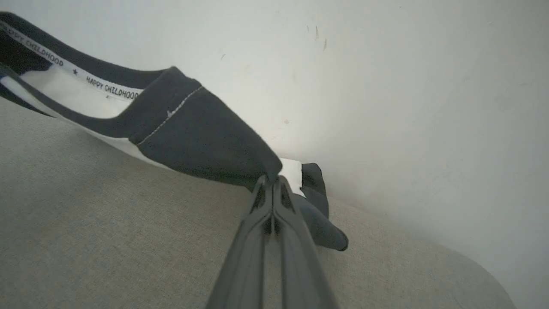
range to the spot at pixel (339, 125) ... 38 cm
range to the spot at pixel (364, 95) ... 33 cm
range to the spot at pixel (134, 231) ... 23 cm
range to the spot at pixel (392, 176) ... 39 cm
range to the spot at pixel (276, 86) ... 38 cm
